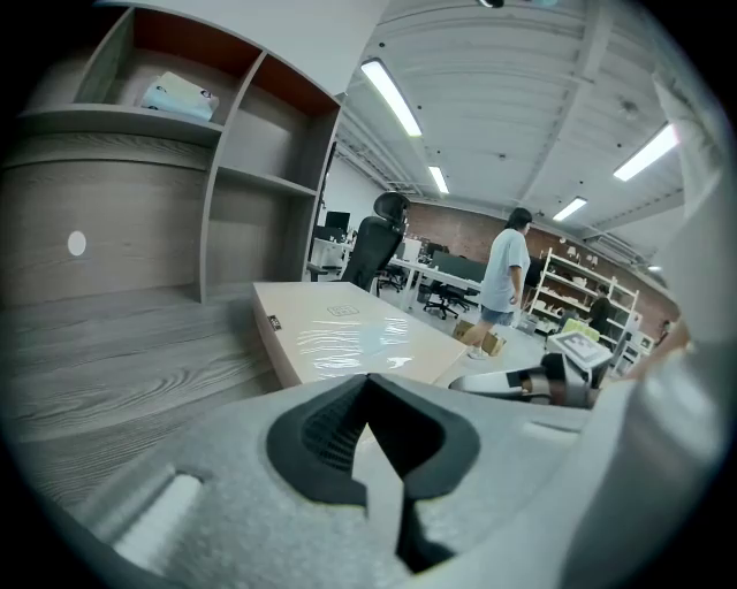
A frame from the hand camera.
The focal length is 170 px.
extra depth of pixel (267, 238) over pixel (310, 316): 0.23 m
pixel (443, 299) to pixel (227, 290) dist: 3.14 m
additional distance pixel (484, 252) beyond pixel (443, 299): 0.99 m
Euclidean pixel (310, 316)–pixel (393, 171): 4.40 m
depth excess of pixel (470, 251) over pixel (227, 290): 3.77 m
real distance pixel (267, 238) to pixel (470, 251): 4.79 m
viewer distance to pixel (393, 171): 3.57 m
